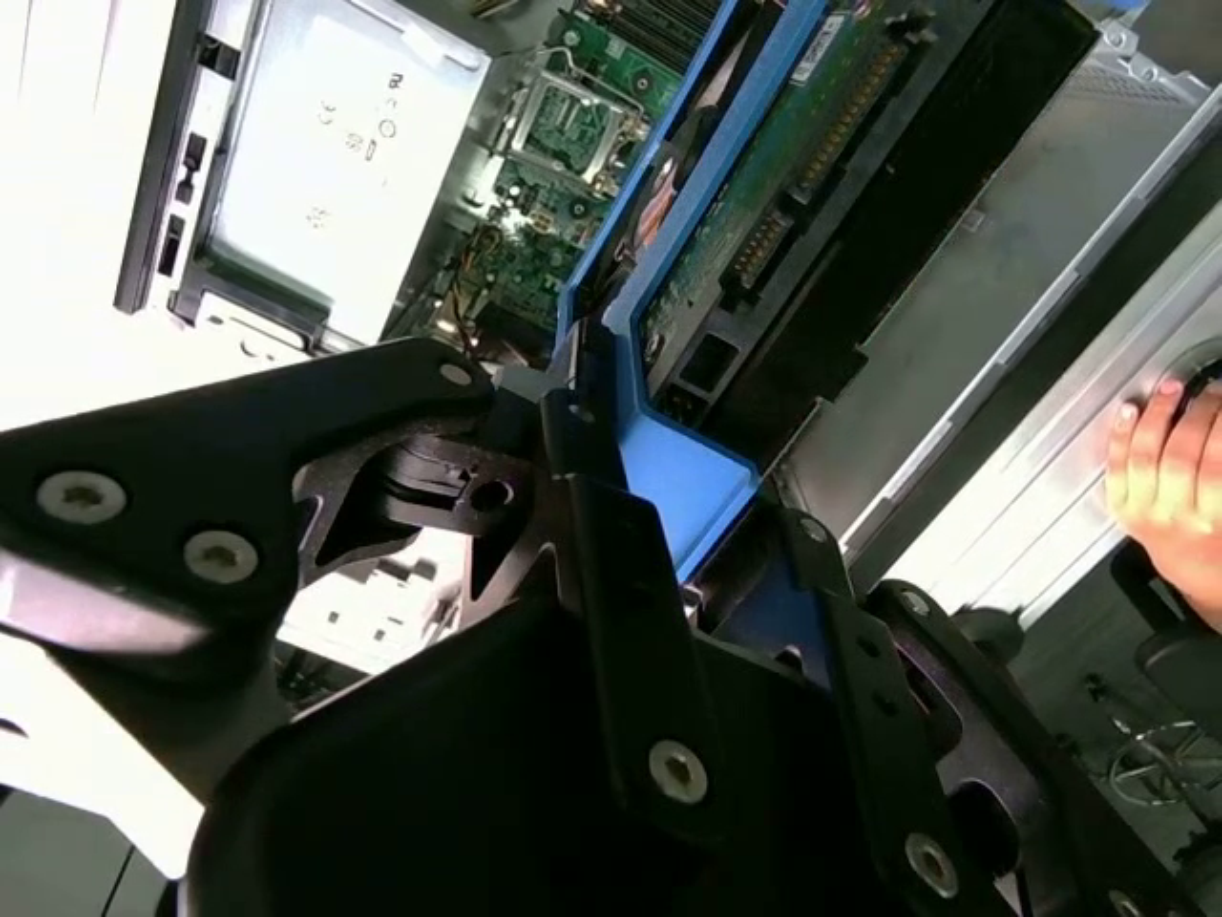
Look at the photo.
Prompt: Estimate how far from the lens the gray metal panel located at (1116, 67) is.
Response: about 29.6 centimeters

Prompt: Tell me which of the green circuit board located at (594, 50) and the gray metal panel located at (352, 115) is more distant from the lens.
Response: the green circuit board

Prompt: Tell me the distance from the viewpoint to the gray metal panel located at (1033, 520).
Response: about 54.7 centimeters

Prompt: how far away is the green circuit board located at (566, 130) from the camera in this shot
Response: about 41.0 centimeters

